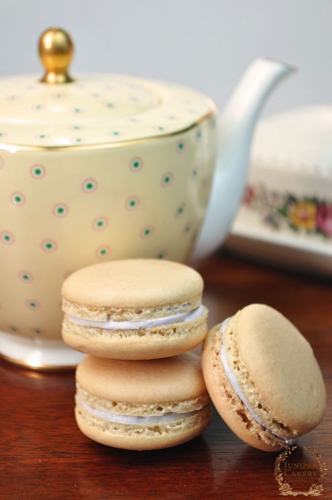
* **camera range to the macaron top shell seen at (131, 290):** 28.5 cm
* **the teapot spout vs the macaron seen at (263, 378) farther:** The teapot spout
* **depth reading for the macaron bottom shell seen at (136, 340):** 28.3 cm
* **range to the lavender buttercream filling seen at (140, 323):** 28.3 cm
